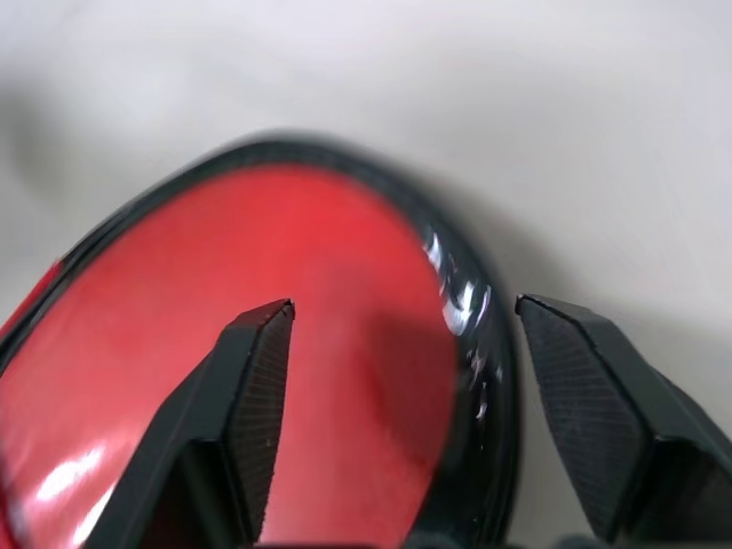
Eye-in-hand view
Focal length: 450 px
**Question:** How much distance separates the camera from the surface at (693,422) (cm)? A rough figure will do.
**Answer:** 6

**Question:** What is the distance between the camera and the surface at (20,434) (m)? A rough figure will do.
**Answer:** 0.16

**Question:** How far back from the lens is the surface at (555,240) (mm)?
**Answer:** 141

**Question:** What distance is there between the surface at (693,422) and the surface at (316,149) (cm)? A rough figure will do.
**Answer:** 13

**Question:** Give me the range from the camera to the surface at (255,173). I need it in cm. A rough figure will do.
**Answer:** 16

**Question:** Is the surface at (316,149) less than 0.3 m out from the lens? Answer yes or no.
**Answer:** yes

